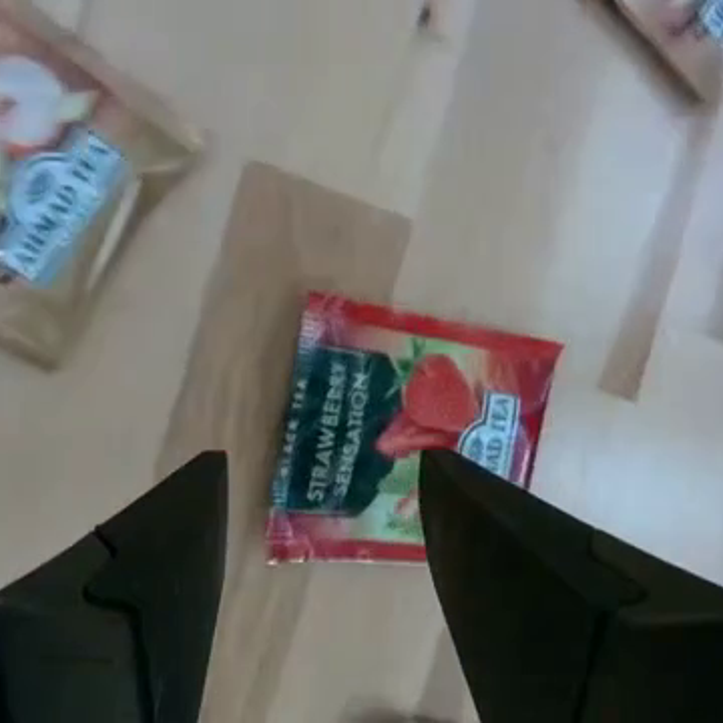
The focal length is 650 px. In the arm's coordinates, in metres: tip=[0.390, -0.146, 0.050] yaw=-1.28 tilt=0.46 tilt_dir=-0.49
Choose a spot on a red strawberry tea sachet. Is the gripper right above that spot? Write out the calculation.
Red strawberry tea sachet: at (412, 426)
Spot straight below the gripper: (240, 441)
Error right in the picture ≈ 0.045 m
Error up in the picture ≈ 0.002 m
Picture right, in the arm's axes = (cos(yaw), sin(yaw)) = (cos(-1.28), sin(-1.28)) = (0.287, -0.958)
Picture up, in the arm's axes = (-sin(yaw), cos(yaw)) = (0.958, 0.287)
Move = error right × picture right + error up × picture up = 0.045 × (0.287, -0.958) + 0.002 × (0.958, 0.287) = (0.015, -0.043) m
New position = tip + move = (0.390, -0.146) + (0.015, -0.043) = (0.405, -0.189) m
Length of the move = √(0.015² + (-0.043)²) = 0.046 m
Lined up (within 0.02 m)? 0.046 ≥ 0.02, so no
